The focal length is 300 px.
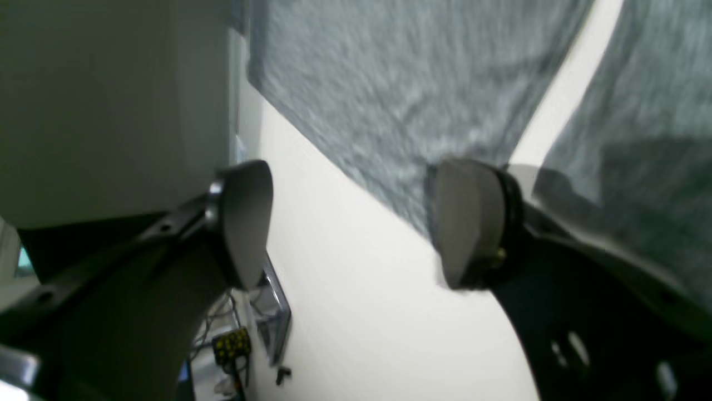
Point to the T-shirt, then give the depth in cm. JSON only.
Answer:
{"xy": [400, 84], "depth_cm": 23.2}

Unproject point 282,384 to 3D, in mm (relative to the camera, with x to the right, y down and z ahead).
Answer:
(-174, 395, 659)

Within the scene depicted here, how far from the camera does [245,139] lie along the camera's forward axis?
0.61 m

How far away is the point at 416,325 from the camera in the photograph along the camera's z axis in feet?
0.85

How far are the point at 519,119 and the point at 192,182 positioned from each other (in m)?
0.76

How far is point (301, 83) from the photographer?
36.9cm

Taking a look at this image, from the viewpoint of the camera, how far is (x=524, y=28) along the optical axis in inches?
6.05

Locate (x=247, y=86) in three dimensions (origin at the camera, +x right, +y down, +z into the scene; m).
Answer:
(-0.211, -0.217, 0.556)

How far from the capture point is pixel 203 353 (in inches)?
40.88

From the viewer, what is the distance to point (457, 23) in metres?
0.19

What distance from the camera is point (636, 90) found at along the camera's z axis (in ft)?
0.40

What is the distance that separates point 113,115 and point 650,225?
787 millimetres

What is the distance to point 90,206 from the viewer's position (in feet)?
2.10

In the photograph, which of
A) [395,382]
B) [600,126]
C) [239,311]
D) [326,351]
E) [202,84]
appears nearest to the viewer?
[600,126]

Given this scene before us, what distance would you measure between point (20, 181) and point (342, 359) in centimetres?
68.3

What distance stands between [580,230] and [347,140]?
0.21m

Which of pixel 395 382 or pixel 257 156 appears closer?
pixel 395 382

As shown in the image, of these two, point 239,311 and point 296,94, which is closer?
point 296,94
